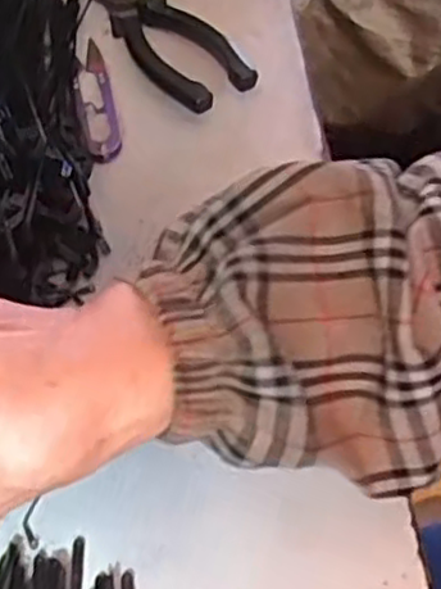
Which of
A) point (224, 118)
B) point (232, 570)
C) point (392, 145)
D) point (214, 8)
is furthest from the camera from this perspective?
point (392, 145)

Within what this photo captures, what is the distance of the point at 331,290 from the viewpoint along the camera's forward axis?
0.962ft

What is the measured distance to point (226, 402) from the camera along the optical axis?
276 millimetres

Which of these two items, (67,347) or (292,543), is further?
(292,543)

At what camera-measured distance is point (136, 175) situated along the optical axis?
1.407 feet

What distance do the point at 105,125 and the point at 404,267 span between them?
224 millimetres

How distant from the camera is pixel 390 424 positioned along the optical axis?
0.29m

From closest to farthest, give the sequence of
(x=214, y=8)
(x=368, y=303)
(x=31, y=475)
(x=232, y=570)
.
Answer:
(x=31, y=475) → (x=368, y=303) → (x=232, y=570) → (x=214, y=8)

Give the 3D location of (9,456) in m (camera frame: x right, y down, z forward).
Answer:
(-0.066, 0.050, 0.261)

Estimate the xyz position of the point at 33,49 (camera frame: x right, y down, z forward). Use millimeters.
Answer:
(-108, -142, 461)

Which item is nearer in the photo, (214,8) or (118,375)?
(118,375)

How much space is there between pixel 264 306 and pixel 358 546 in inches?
4.09

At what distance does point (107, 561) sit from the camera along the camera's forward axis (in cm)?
32.4

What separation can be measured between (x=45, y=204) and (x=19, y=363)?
0.14 meters

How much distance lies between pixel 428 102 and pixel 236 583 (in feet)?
2.16

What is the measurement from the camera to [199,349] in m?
0.27

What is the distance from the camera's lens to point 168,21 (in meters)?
0.48

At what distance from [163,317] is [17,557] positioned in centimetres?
11.7

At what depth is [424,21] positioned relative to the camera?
77.5cm

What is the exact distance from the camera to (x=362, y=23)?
79.0 centimetres

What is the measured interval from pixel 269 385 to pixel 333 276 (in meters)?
0.05

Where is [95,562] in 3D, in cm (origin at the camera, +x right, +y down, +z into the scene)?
(-4.8, 10.0, 32.3)
